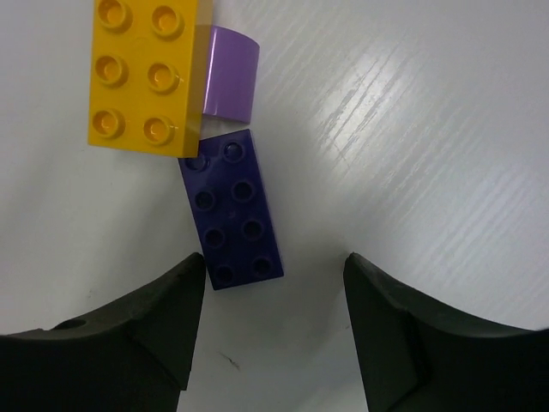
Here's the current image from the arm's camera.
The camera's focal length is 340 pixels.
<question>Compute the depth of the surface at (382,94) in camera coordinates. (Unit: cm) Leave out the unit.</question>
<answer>13.8</answer>
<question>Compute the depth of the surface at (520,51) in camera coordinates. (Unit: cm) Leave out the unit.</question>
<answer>13.5</answer>
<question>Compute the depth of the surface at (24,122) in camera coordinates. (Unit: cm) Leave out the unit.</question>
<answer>14.1</answer>
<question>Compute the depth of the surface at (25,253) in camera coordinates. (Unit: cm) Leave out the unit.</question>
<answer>15.0</answer>
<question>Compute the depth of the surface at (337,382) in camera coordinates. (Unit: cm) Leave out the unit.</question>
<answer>15.9</answer>
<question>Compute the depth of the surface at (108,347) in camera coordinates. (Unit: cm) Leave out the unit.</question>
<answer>6.4</answer>
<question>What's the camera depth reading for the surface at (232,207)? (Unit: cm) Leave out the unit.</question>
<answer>13.8</answer>
